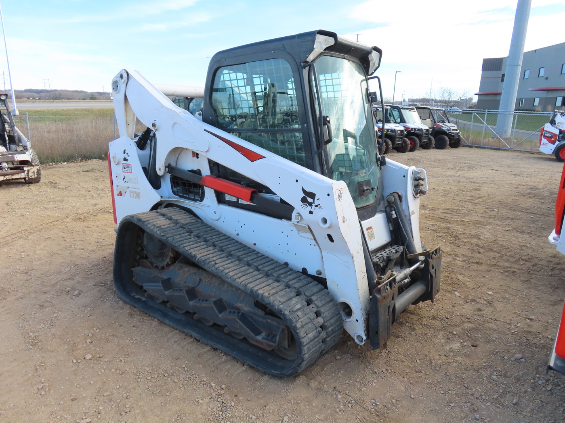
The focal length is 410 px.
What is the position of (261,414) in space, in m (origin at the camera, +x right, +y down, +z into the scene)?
(-0.14, 1.36, 2.73)

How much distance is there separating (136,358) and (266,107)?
2.34 metres

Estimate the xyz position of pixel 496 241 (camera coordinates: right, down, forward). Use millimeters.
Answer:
(3142, 444, 5977)

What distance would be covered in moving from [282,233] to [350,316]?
850 millimetres

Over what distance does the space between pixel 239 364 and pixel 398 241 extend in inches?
73.8

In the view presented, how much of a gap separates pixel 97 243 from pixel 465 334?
5006mm

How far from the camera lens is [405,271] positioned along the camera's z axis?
3447mm

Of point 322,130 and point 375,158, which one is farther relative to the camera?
point 375,158

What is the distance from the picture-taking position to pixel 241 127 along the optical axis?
3.68 meters

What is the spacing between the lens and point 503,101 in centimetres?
2430

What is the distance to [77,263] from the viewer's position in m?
5.27

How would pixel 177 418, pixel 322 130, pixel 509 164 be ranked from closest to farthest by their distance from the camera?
pixel 177 418, pixel 322 130, pixel 509 164

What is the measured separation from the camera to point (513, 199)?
863 centimetres

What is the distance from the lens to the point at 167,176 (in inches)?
168

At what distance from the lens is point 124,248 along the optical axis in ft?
14.0

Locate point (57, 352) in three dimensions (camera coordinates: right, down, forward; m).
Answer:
(-1.87, 1.17, 3.40)

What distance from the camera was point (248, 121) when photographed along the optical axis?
3609 millimetres

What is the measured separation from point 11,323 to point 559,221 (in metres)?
5.17

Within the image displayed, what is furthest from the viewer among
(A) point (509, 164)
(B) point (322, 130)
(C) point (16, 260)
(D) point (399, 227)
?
(A) point (509, 164)

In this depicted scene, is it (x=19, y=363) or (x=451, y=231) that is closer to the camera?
(x=19, y=363)

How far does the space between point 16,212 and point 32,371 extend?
545cm

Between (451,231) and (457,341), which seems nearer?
(457,341)

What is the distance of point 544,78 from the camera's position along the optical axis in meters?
42.0
